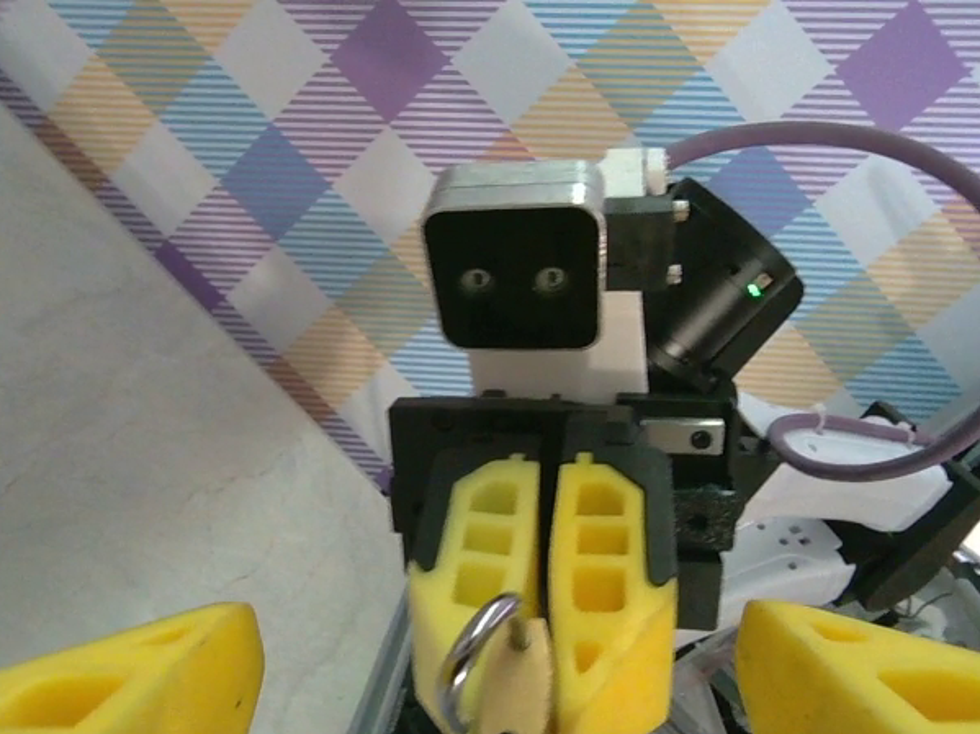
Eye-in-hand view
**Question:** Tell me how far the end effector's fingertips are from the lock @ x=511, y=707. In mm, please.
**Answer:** about 21 millimeters

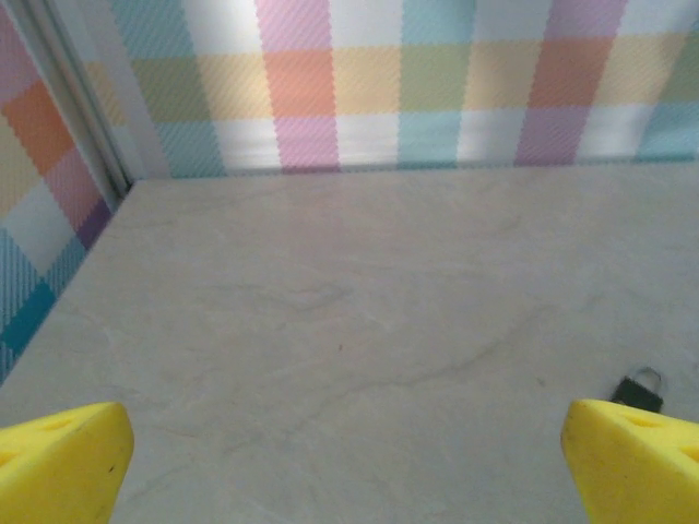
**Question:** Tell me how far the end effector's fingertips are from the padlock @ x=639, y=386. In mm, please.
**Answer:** about 358 millimeters

